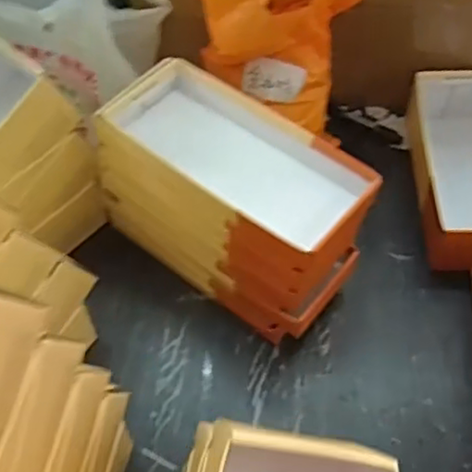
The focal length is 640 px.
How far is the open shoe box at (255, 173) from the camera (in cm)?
71.3
